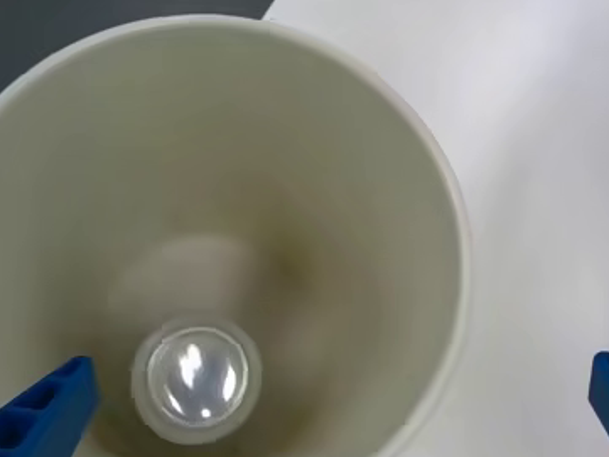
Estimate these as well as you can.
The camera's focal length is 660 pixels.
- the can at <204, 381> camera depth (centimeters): 40.0
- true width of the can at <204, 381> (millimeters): 77
